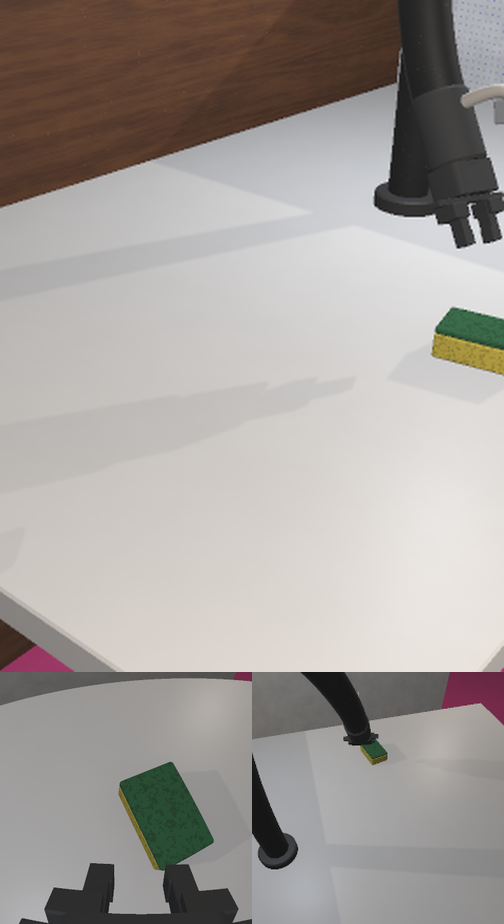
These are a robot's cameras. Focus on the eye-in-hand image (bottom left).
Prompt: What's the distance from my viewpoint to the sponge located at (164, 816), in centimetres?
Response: It's about 19.0cm away.

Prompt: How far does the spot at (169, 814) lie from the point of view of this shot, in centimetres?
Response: It's 19.1cm away.

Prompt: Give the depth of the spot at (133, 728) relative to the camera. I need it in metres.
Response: I'd estimate 0.253m.

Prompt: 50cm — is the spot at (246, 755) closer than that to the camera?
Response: Yes.

